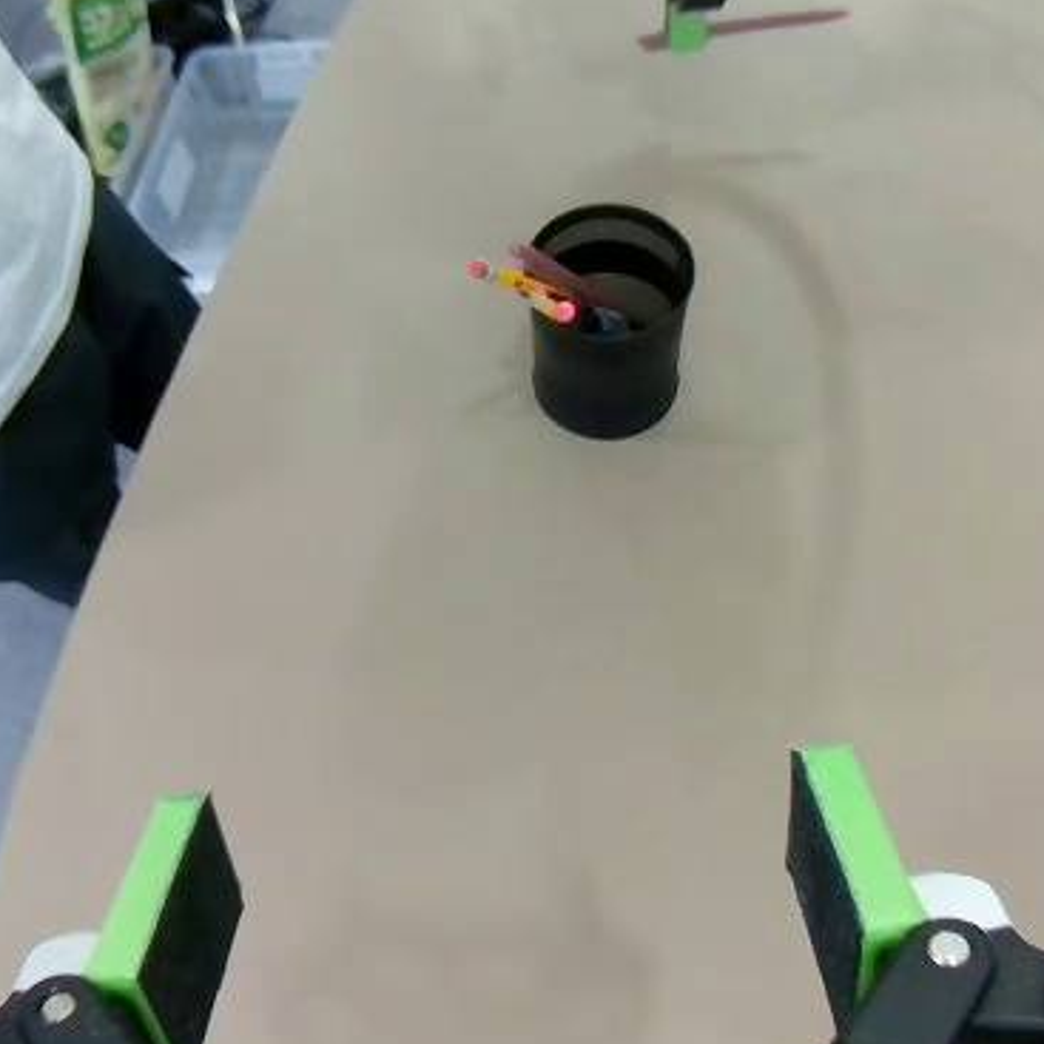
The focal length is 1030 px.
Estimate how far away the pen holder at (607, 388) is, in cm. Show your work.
Physical size ~ 12.3 cm
Edges: (607, 439), (616, 206)
Apparent size = sqrt((616 - 607)**2 + (439 - 206)**2) = 233 px
Distance = focal length * physical size / apparent size = 1030 * 12.3 / 233 = 54.4 cm
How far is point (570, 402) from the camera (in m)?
0.531
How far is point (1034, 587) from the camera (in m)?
0.502
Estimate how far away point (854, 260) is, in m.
0.595
